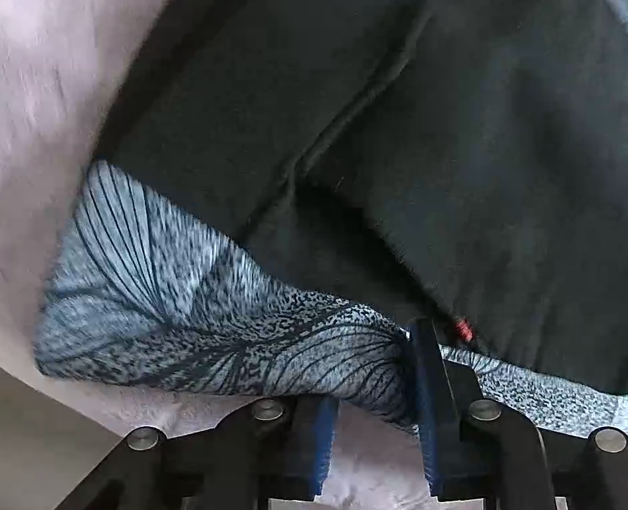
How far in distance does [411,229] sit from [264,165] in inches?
1.77

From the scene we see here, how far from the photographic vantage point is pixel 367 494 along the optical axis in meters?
0.125

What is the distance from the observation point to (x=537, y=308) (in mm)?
130

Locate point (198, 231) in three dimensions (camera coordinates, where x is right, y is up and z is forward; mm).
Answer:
(-28, 5, 98)

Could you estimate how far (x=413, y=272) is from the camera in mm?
116

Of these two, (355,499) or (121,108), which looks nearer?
(121,108)

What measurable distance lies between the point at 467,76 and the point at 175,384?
12.3 cm

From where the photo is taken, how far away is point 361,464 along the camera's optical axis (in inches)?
4.72

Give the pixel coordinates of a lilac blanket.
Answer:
[8,38]

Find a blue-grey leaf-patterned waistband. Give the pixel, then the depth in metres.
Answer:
(214, 317), 0.100 metres

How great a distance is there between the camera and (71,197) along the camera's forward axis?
0.091 meters

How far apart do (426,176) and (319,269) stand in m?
0.041

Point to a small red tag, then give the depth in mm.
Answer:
[462,328], 124 mm

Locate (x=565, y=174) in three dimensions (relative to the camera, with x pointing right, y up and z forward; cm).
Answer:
(9.2, 2.9, 12.9)

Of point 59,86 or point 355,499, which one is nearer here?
point 59,86

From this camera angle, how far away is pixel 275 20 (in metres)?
0.098

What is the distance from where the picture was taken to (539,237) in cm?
12.7

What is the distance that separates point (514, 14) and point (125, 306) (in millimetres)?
178

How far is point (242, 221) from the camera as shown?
0.334 feet
